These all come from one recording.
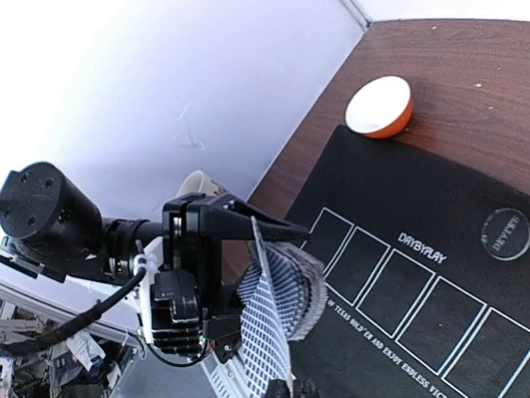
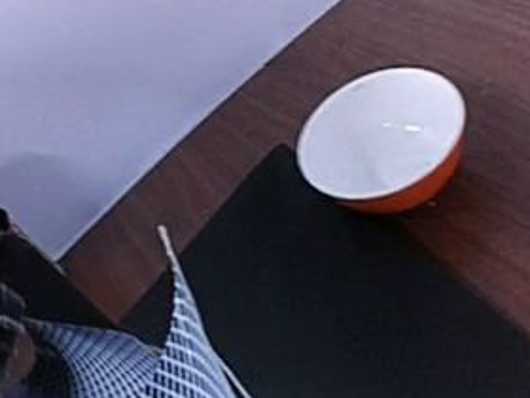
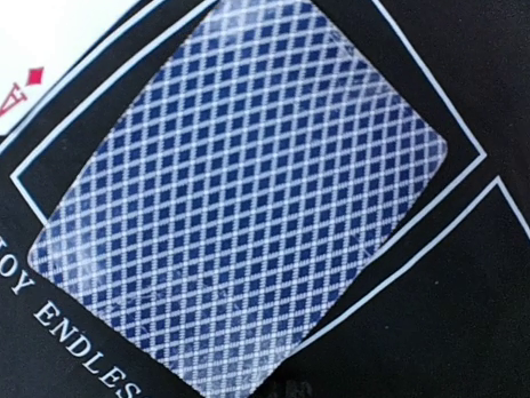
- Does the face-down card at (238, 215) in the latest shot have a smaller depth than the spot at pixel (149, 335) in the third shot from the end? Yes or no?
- Yes
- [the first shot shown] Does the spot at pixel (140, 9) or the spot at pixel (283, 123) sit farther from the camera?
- The spot at pixel (283, 123)
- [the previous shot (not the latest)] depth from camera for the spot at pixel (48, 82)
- Roughly 61.1 cm
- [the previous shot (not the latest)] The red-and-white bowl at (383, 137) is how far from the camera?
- Roughly 47.0 cm
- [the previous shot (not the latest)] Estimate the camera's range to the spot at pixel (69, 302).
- Roughly 20.8 cm
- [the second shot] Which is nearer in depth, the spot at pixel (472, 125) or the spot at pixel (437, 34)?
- The spot at pixel (472, 125)
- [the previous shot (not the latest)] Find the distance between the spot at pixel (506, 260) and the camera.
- Roughly 38.3 cm
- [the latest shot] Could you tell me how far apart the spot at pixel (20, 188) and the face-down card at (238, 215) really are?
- Roughly 5.4 cm
